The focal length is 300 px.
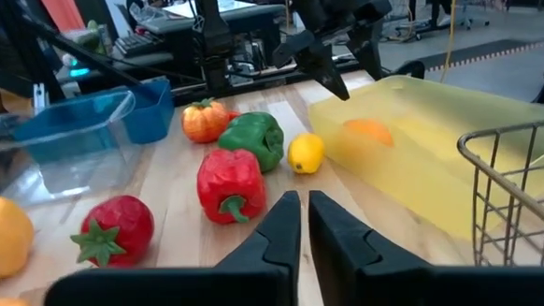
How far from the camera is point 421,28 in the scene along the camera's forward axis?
415.5 centimetres

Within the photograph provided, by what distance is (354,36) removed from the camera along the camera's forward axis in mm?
425

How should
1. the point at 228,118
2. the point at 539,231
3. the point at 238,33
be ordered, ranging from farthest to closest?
1. the point at 238,33
2. the point at 228,118
3. the point at 539,231

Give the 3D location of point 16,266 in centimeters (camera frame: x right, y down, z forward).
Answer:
(-26.6, 11.8, 31.5)

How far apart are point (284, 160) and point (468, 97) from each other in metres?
0.261

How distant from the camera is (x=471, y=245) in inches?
10.42

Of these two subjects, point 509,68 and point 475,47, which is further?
point 475,47

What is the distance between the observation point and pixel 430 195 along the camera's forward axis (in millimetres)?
279

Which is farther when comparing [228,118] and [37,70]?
[37,70]

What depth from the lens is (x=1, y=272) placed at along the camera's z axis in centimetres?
30.7

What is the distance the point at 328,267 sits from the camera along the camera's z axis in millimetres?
76

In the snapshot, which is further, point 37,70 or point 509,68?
point 509,68

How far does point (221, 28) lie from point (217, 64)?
8.0cm

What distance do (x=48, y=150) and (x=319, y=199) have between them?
434mm

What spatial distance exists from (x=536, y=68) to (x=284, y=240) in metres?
3.807

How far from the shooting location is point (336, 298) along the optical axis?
7.0 cm

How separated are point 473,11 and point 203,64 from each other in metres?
5.896

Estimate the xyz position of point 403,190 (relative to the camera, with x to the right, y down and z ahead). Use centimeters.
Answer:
(13.6, 3.9, 31.2)

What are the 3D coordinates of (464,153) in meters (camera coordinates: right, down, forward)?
(0.113, 0.000, 0.176)

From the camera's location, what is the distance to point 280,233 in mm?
72

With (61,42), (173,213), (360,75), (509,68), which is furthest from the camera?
(509,68)

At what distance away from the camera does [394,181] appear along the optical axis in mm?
317

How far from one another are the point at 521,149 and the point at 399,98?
0.184 meters
